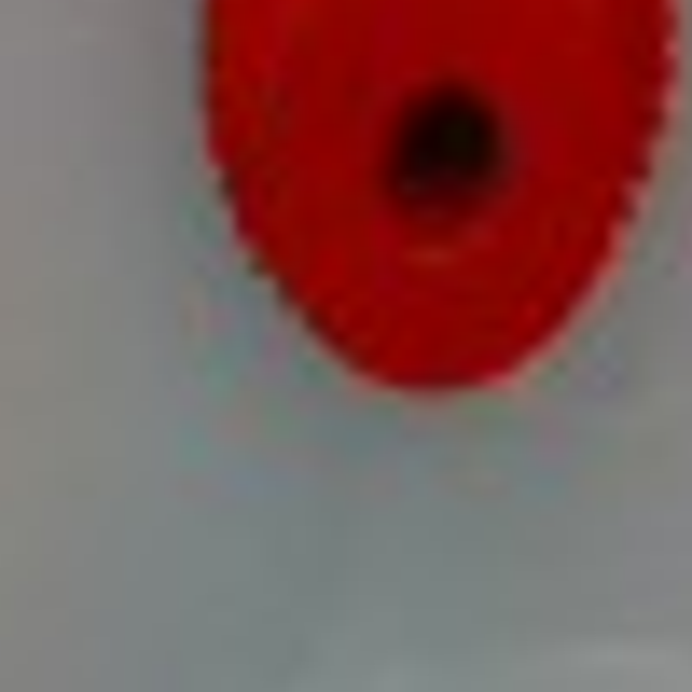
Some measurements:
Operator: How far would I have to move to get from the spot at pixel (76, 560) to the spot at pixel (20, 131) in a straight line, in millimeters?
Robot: 126 millimeters
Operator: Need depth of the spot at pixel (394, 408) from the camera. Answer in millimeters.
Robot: 307 millimeters
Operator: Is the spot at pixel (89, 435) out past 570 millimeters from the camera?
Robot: nope
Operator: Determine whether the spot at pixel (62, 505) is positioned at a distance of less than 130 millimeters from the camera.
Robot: nope
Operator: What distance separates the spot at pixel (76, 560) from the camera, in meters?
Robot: 0.302 meters
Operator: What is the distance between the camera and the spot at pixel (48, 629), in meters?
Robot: 0.306 meters
